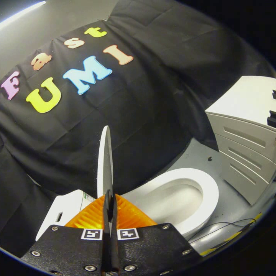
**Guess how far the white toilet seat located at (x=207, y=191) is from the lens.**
33.6 cm

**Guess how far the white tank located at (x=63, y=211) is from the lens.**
36.2 cm

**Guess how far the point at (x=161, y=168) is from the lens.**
122.7 cm

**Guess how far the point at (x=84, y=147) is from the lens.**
95.3 cm

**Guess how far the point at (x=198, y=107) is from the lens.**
109.8 cm

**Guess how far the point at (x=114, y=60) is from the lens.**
92.9 cm

